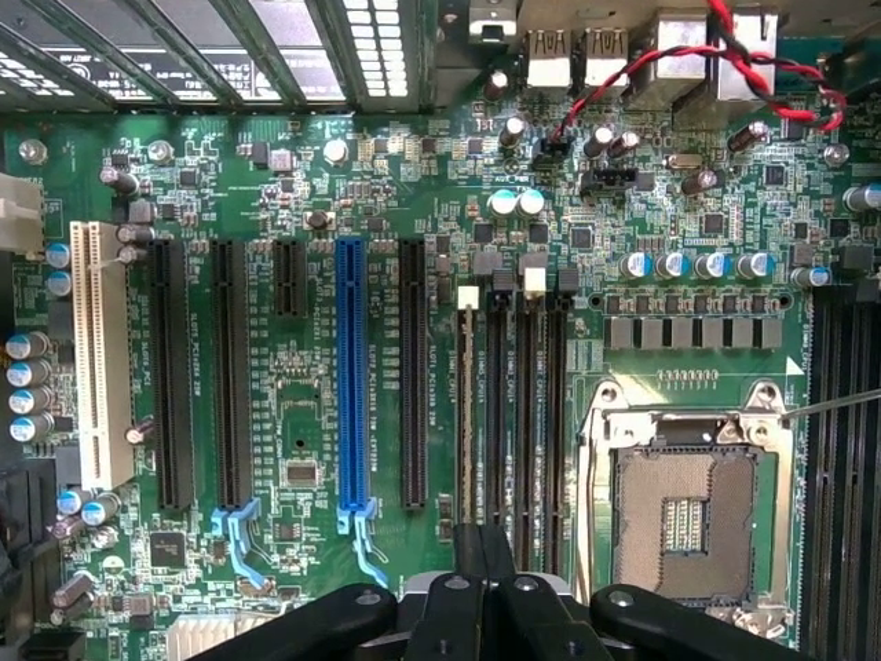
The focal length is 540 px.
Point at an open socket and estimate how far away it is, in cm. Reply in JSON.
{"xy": [682, 517], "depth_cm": 19.3}
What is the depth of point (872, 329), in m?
0.186
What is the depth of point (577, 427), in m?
0.191
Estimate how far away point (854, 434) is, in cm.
18.8
